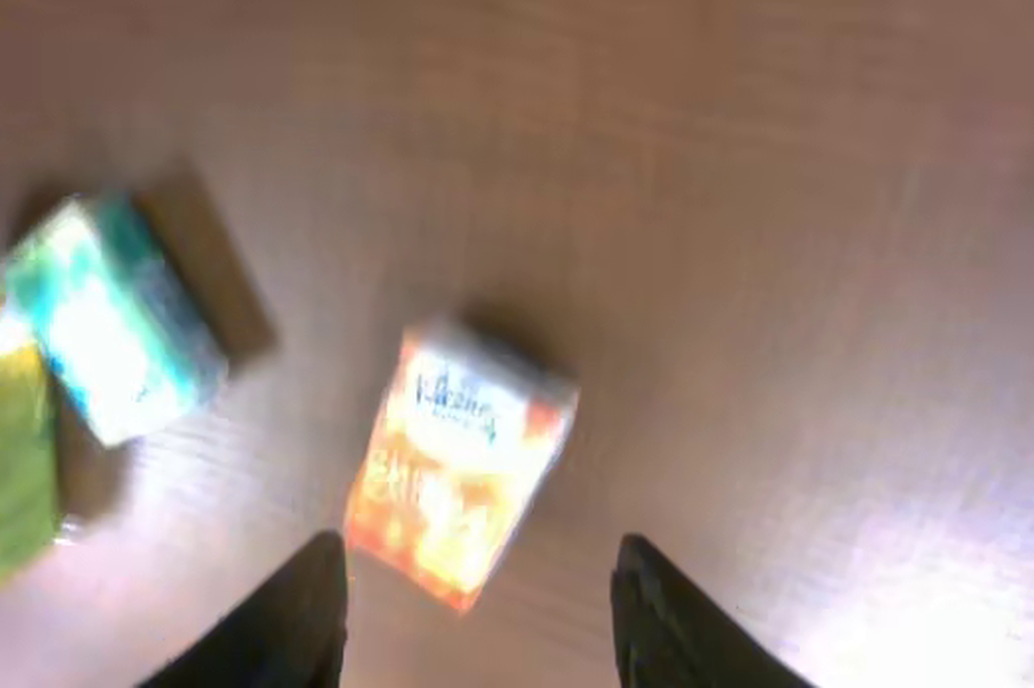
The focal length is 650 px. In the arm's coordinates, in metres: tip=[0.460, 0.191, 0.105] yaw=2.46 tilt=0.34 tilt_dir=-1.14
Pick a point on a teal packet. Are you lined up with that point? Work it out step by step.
Teal packet: at (92, 284)
Going straight down, the gripper lands at: (589, 345)
Gap right in the picture ≈ -0.166 m
Gap up in the picture ≈ 0.013 m
Picture right, in the arm's axes = (cos(yaw), sin(yaw)) = (cos(2.46), sin(2.46)) = (-0.777, 0.630)
Picture up, in the arm's axes = (-sin(yaw), cos(yaw)) = (-0.630, -0.777)
Move = gap right × picture right + gap up × picture up = -0.166 × (-0.777, 0.630) + 0.013 × (-0.630, -0.777) = (0.121, -0.115) m
New position = tip + move = (0.460, 0.191) + (0.121, -0.115) = (0.581, 0.076) m
Distance to move = √(0.121² + (-0.115)²) = 0.167 m
Lined up (within 0.02 m)? 0.167 ≥ 0.02, so no
